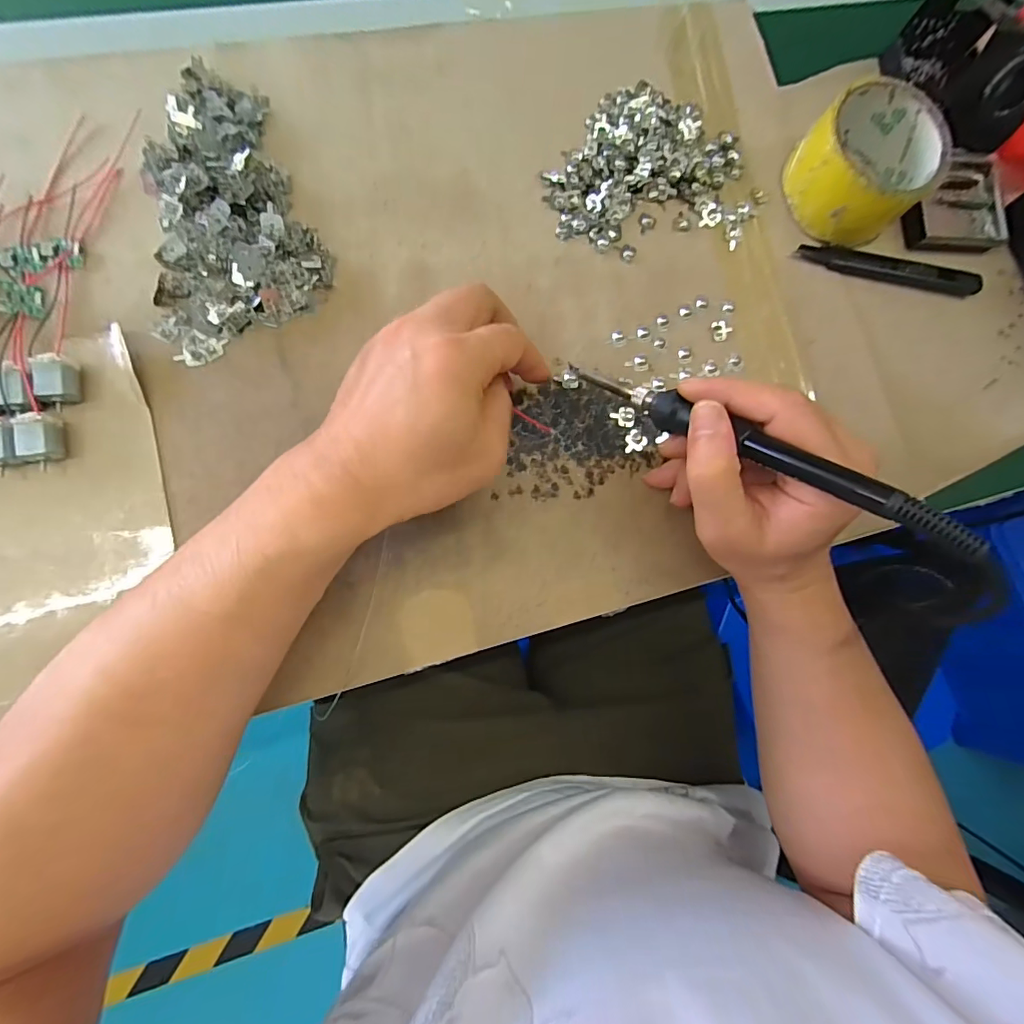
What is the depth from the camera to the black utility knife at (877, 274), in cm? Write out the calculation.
Opposite edges: (794, 252), (982, 289)
Real size across the line of sight ≈ 13.5 cm
Size in the image = √((982 − 794)² + (289 − 252)²) = 192 px
Focal length ≈ 490 px
Depth = focal length × real size / size in the image = 490 × 13.5 / 192 = 34.5 cm
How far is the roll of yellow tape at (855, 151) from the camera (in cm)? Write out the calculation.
Opposite edges: (799, 228), (929, 99)
Real size across the line of sight ≈ 12.4 cm
Size in the image = √((929 − 799)² + (228 − 99)²) = 183 px
Depth = focal length × real size / size in the image = 490 × 12.4 / 183 = 33.2 cm
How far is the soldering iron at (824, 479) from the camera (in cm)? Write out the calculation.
Opposite edges: (569, 366), (962, 622)
Real size across the line of sight ≈ 22.3 cm
Size in the image = √((962 − 569)² + (622 − 366)²) = 469 px
Depth = focal length × real size / size in the image = 490 × 22.3 / 469 = 23.3 cm
